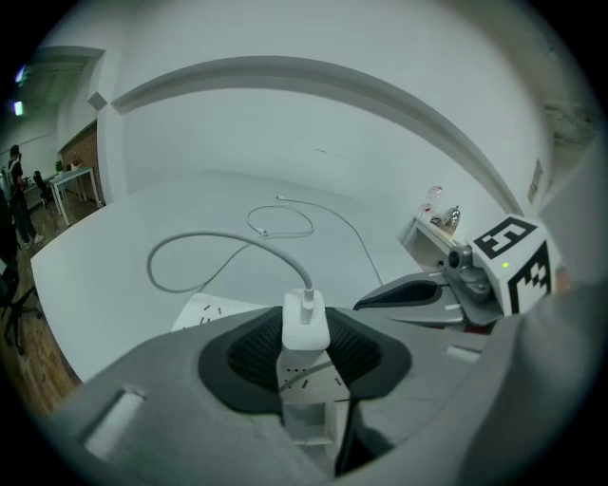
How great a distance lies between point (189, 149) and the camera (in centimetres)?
83.9

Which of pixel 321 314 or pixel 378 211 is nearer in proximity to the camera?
pixel 321 314

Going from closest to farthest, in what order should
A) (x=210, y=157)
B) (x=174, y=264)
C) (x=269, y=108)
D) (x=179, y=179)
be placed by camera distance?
(x=174, y=264) → (x=179, y=179) → (x=269, y=108) → (x=210, y=157)

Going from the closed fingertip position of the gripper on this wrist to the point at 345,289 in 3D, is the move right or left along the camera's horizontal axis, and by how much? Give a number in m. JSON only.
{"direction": "right", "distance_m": 0.061}

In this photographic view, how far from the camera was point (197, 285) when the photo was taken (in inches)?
6.42

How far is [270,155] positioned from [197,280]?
93.2 centimetres

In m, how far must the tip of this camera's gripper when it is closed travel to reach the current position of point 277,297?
0.088

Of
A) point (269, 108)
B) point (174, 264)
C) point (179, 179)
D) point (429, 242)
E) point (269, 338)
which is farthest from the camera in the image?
point (429, 242)

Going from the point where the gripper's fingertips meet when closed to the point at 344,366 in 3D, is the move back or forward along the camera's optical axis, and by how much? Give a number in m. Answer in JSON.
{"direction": "back", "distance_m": 0.041}

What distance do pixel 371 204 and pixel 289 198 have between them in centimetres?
71.1

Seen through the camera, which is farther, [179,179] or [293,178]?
[293,178]

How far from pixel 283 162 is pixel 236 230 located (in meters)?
0.768

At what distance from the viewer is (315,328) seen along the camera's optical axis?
9.2 centimetres

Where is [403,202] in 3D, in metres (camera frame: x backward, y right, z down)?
(-0.948, 0.768, -0.288)

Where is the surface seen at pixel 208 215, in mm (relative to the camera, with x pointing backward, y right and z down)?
(-319, -237, -61)

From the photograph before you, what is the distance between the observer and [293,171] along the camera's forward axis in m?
0.906

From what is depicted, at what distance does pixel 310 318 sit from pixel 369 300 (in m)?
0.082

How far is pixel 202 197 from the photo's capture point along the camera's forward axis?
1.322ft

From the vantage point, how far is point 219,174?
73.2cm

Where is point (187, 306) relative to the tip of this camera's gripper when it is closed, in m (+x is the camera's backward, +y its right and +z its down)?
(-0.002, -0.123, 0.013)

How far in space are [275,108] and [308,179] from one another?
1.707ft

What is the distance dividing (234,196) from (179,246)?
299 millimetres

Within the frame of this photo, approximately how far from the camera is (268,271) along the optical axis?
220 mm

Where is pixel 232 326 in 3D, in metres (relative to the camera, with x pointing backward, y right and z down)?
(-0.067, -0.039, 0.047)

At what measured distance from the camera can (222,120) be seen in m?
0.739

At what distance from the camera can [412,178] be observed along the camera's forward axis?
851 millimetres

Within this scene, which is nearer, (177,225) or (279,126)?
(177,225)
